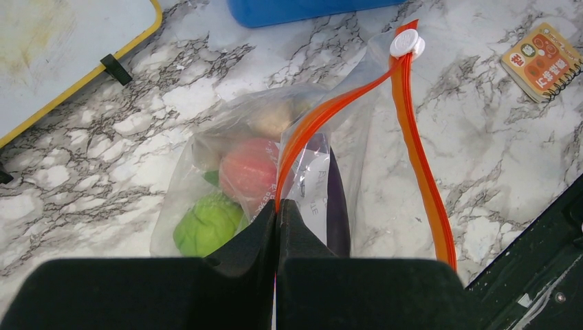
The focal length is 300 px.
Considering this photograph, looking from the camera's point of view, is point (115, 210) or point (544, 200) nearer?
point (115, 210)

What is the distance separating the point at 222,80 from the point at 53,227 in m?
0.229

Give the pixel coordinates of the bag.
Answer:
(240, 124)

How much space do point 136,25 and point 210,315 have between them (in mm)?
353

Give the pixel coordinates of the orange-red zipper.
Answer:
[419, 165]

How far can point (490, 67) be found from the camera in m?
0.405

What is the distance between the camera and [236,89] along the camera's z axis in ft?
1.136

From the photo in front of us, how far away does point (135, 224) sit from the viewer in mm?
301

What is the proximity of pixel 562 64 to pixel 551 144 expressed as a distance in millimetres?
118

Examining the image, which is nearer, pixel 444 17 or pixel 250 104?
pixel 250 104

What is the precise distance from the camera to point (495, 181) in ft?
1.211

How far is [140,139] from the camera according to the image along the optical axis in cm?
31.9

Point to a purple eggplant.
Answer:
(337, 206)

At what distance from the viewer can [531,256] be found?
35.5 cm

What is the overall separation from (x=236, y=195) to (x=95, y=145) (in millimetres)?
167

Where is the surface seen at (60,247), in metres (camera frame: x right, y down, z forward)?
(-0.227, 0.076, 0.287)

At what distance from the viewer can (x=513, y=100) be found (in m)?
0.398

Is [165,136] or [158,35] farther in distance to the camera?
[158,35]

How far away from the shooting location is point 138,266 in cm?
3.3

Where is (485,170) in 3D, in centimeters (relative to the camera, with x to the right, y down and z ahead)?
(24.0, 0.2, 37.0)

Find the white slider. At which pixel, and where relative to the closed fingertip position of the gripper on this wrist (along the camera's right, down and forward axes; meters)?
(406,45), offset (0.064, -0.081, 0.000)
